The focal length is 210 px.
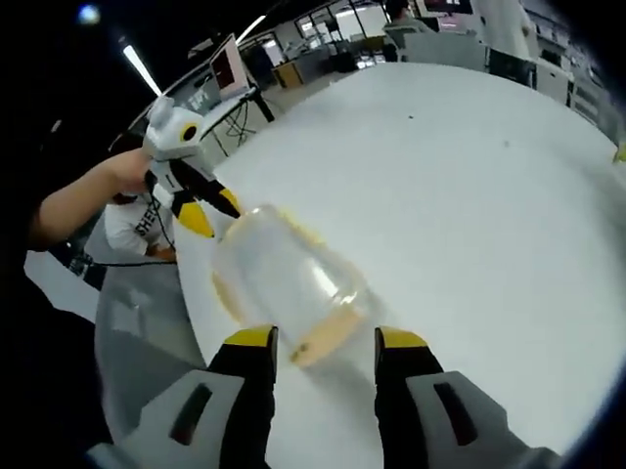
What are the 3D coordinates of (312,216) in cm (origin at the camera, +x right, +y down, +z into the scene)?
(-1.2, -3.3, 30.7)

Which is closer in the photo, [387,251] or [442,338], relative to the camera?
[442,338]

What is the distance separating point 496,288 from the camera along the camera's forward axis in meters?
0.153

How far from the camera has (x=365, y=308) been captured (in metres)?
0.205

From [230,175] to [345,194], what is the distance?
1.265 ft

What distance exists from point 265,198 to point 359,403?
360 mm

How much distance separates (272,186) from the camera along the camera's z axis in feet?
1.308

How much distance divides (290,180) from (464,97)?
0.510 metres

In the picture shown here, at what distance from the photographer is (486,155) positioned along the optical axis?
0.238 metres

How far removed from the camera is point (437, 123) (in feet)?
1.062

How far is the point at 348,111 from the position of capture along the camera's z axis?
47.6cm

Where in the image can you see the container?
(286, 278)

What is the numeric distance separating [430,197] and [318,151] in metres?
0.255

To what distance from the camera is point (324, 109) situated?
54.6 centimetres

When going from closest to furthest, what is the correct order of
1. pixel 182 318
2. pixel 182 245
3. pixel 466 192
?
pixel 466 192, pixel 182 318, pixel 182 245

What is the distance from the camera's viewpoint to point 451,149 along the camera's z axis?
0.900ft

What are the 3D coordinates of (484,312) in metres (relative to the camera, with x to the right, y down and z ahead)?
(0.162, 0.073, 0.148)

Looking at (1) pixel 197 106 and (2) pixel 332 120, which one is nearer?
(2) pixel 332 120
